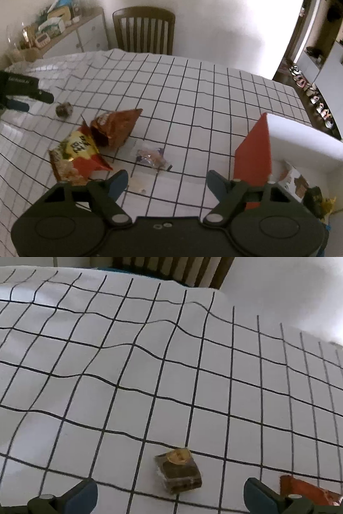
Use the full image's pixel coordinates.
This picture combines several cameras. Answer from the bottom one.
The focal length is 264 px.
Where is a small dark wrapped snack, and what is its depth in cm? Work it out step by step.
Position in the image: (178, 471)
Edge pixels: (171, 450), (187, 490)
Apparent size = √((187 − 171)² + (490 − 450)²) = 43 px
Real size ≈ 3.5 cm
Distance = focal length × real size / apparent size = 264 × 3.5 / 43 = 21.5 cm
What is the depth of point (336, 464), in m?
0.266
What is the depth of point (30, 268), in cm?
30.2
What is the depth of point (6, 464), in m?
0.190
